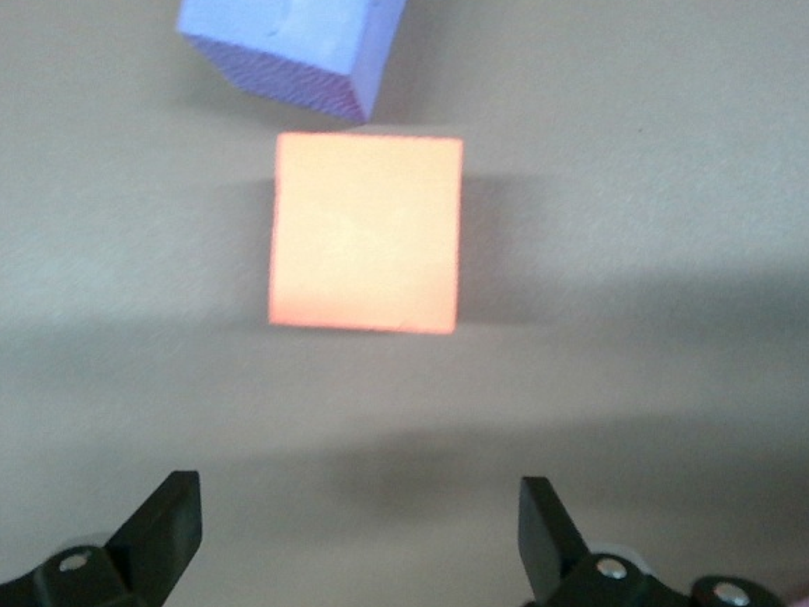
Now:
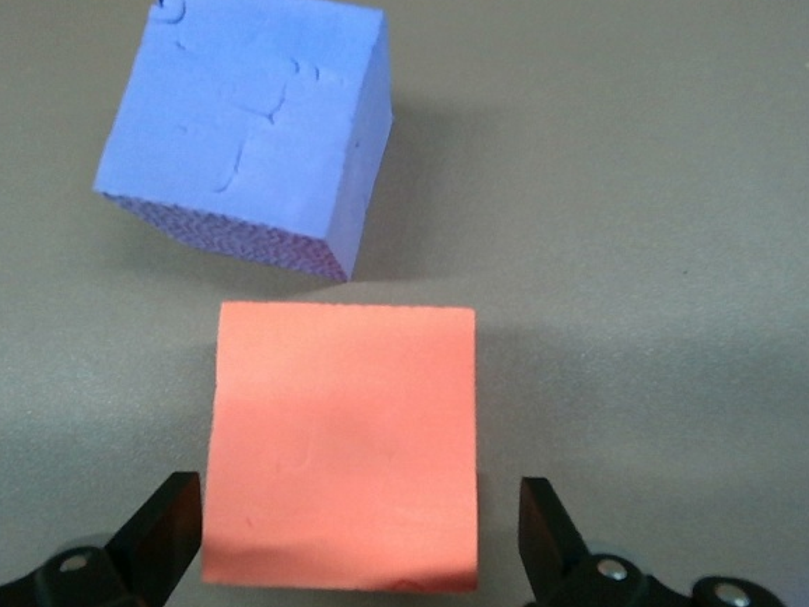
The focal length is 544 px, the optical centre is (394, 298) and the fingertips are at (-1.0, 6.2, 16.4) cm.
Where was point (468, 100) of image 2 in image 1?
out of view
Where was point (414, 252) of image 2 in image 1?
[421, 103]
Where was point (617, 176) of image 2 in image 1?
[594, 45]
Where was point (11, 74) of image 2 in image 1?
out of view
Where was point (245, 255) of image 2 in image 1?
[286, 96]
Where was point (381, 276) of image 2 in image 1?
[394, 120]
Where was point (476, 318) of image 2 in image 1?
[464, 148]
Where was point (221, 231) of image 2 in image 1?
[270, 70]
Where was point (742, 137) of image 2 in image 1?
[705, 15]
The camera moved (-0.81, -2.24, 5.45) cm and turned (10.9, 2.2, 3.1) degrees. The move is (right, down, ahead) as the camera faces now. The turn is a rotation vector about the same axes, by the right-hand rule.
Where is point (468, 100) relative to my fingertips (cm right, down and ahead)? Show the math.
In image 1: out of view, so can't triangulate
Estimated depth ≈ 19.4 cm
Right of the camera = (x − centre x) × depth / focal length = (468 − 394) × 19.4 / 544 = 2.6 cm
Down from the camera = (y − centre y) × depth / focal length = (100 − 298) × 19.4 / 544 = -7.1 cm
From the fingertips = (right, down, depth) − fingertips = (2.6, -7.1, 19.4) − (-1.0, 6.2, 16.4) = (3.6, -13.3, 3.0) cm
Would closing now pinch that exact spot? no
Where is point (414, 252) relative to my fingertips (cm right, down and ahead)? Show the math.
In image 1: (421, 103)
Lens distortion: small
Corrected for the turn = (421, 103) rotated by (-10.9, -2.2, -3.1) degrees = (392, 213)
Parallax in y = 213 − 252 = -39 px
Pixels from centre = 213 − 298 = -85 px
Depth = (focal length × move down − pixels from centre × move ahead) / parallax = (544 × (-2.24) − (-85) × 5.45) / (-39) = (-1218.56 − (-463.25)) / (-39) = -755.31 / (-39) = 19.4 cm
Right of the camera = (x − centre x) × depth / focal length = (414 − 394) × 19.4 / 544 = 0.7 cm
Down from the camera = (y − centre y) × depth / focal length = (252 − 298) × 19.4 / 544 = -1.6 cm
From the fingertips = (right, down, depth) − fingertips = (0.7, -1.6, 19.4) − (-1.0, 6.2, 16.4) = (1.7, -7.8, 3.0) cm
Would closing now pinch that exact spot? no
